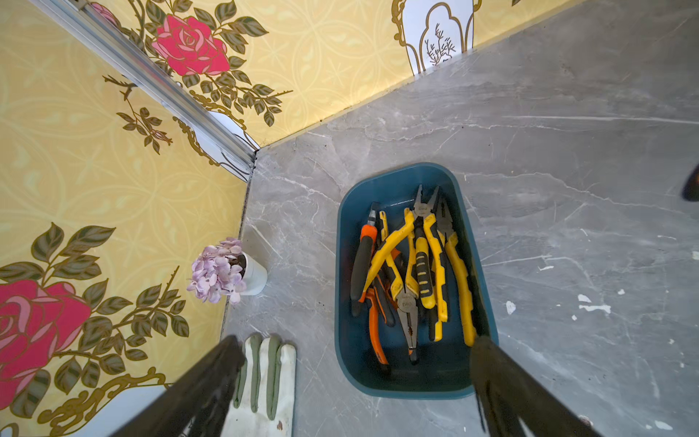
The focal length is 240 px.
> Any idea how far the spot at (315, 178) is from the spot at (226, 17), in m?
About 0.304 m.
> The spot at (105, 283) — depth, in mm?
372 mm from the camera.
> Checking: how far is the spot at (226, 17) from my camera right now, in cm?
The depth is 43.0 cm.
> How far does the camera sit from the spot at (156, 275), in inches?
Around 17.0 in.
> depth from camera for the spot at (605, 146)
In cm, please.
Roughly 29.6 cm.
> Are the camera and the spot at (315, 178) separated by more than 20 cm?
Yes
